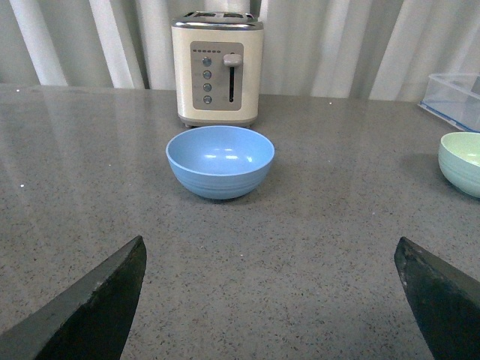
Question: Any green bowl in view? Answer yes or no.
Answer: Yes

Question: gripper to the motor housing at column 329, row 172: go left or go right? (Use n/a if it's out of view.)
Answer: n/a

